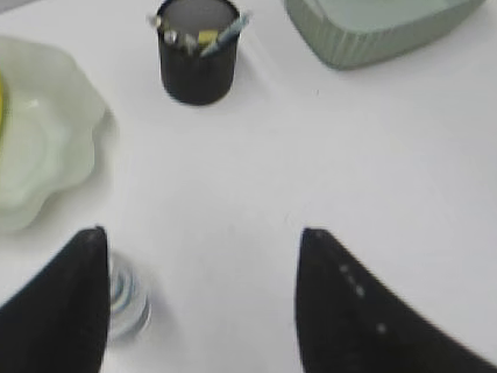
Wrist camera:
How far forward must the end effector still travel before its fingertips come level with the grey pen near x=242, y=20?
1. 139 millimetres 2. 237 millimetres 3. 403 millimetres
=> 3
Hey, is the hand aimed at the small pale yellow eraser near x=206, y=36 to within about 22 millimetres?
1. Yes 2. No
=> 2
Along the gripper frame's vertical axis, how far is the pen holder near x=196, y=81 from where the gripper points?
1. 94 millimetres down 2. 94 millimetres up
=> 1
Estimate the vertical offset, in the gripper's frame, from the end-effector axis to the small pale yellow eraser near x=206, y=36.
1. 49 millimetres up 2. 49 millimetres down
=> 2
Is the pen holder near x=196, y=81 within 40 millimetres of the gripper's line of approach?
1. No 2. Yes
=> 1
